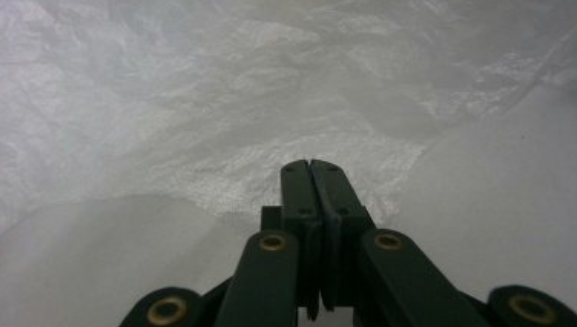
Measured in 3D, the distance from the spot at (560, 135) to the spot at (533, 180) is 2.4 cm.
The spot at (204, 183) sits 11.7 cm from the camera.
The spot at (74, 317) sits 9.8 cm from the camera.
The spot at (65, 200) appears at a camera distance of 11.4 cm.
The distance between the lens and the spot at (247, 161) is 12.1 cm.
